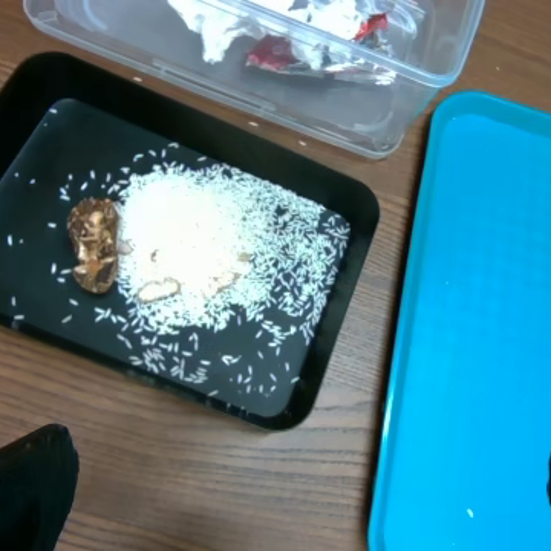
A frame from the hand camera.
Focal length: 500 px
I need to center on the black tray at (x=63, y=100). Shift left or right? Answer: left
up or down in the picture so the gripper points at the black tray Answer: up
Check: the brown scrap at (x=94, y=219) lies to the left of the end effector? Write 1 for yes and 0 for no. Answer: 1
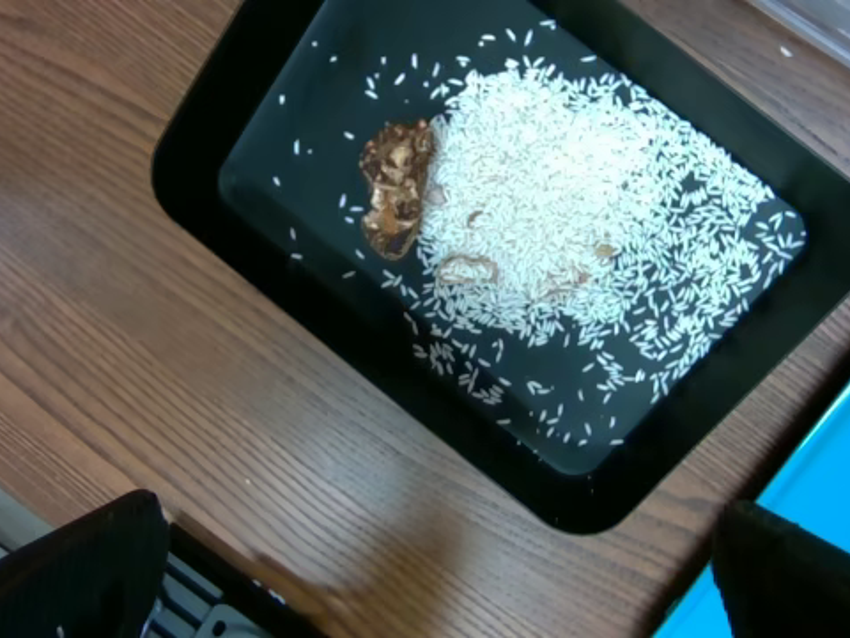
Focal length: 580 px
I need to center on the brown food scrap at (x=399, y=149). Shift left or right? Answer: left
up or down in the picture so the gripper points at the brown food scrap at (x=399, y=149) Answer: up
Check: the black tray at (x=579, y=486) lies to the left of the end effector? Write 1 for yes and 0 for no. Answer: 0
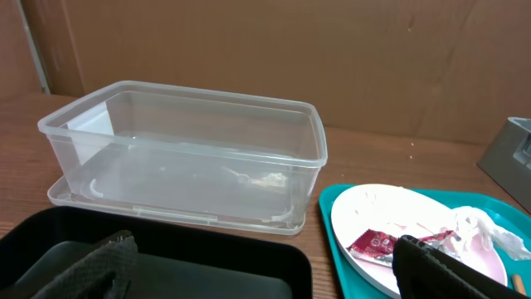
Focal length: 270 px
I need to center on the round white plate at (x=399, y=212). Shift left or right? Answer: right
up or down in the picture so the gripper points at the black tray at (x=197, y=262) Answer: down
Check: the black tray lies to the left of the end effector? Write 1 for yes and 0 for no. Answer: 1
